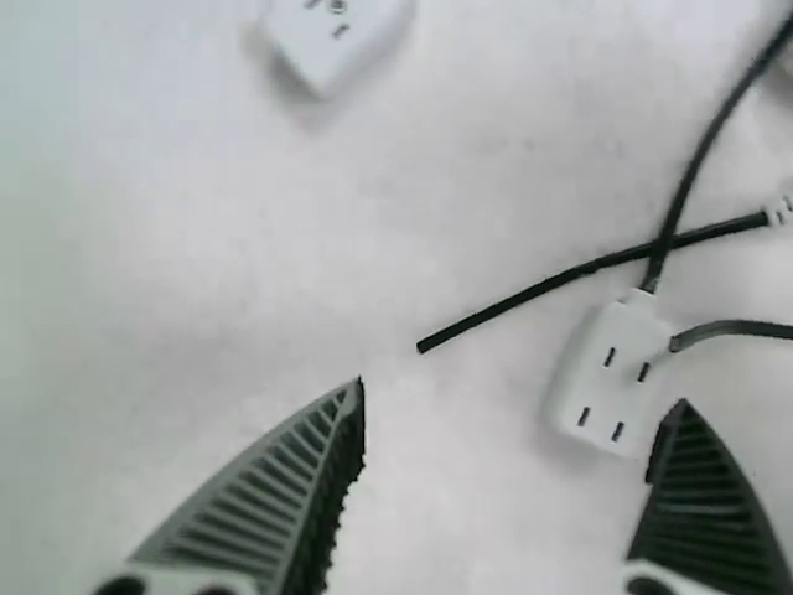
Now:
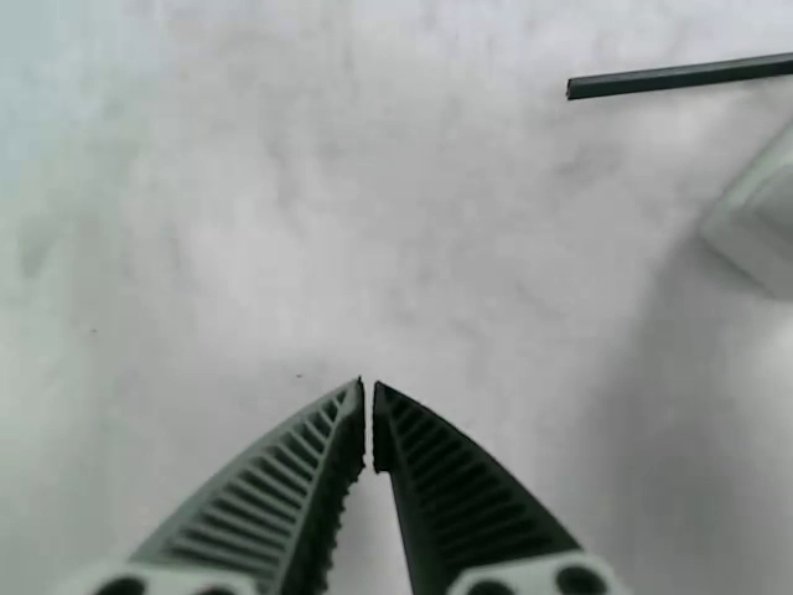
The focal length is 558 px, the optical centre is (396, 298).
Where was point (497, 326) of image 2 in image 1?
[410, 496]
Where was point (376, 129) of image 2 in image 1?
[286, 390]
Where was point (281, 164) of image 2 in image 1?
[232, 432]
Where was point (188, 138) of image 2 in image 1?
[161, 433]
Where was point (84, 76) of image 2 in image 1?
[64, 410]
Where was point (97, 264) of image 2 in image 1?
[138, 536]
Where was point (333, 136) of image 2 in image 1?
[260, 403]
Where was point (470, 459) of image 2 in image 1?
on the gripper
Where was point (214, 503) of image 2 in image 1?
on the gripper
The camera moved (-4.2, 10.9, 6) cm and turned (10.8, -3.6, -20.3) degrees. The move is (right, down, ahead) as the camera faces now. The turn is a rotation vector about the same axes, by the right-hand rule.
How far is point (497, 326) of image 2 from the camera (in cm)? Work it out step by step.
Match in image 1: (410, 496)
Lens distortion: small
Without the rotation = (410, 496) rotated by (-10.8, 3.6, 20.3) degrees = (352, 620)
Shift in y = 620 − 326 = 294 px
Pixels from centre = 620 − 298 = 322 px
Depth = (focal length × move down − pixels from centre × move ahead) ÷ shift = (558 × 10.9 − 322 × 6) ÷ 294 = (6082.2 − 1932) ÷ 294 = 4150.2 ÷ 294 = 14.1 cm
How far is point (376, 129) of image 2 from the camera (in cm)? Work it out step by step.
Match in image 1: (286, 390)
Lens distortion: small
Without the rotation = (286, 390) rotated by (-10.8, 3.6, 20.3) degrees = (273, 459)
Shift in y = 459 − 129 = 330 px
Pixels from centre = 459 − 298 = 161 px
Depth = (focal length × move down − pixels from centre × move ahead) ÷ shift = (558 × 10.9 − 161 × 6) ÷ 330 = (6082.2 − 966) ÷ 330 = 5116.2 ÷ 330 = 15.5 cm
